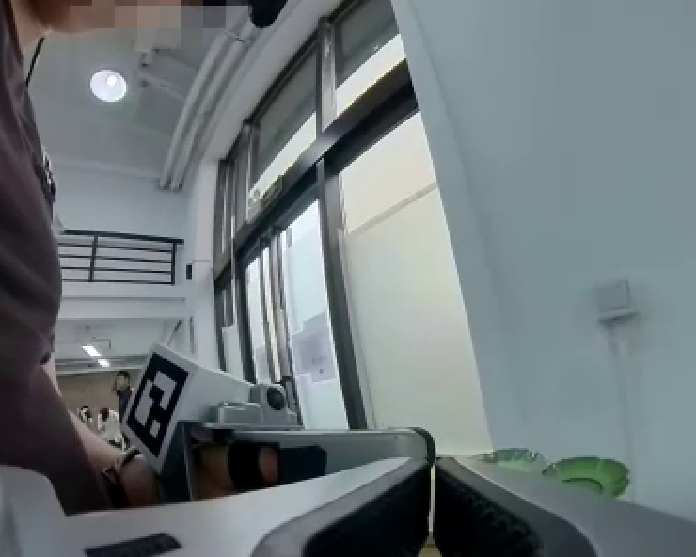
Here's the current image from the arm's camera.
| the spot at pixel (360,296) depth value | 163cm |
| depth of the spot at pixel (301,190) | 221cm |
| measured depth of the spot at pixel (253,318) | 285cm |
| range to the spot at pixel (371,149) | 172cm |
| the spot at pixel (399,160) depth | 152cm |
